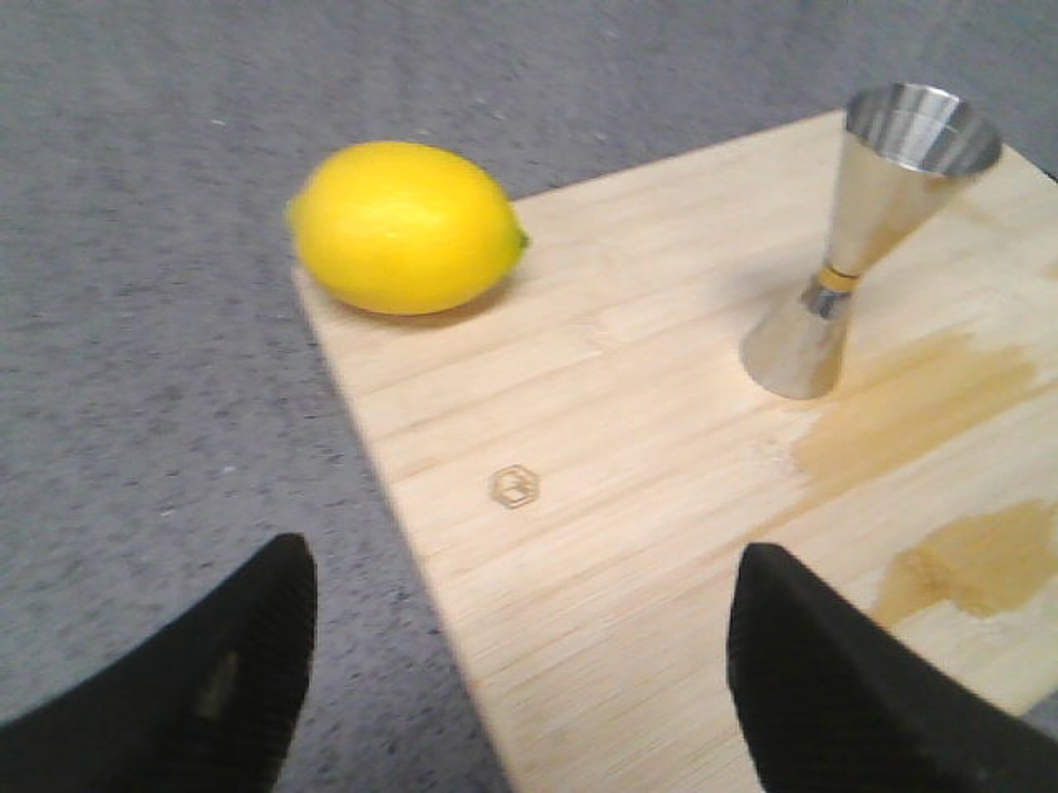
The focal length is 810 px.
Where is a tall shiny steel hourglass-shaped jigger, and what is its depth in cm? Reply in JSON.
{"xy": [916, 144], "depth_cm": 26.1}
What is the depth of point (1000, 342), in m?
0.352
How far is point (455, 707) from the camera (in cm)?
25.7
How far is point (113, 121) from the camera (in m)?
0.418
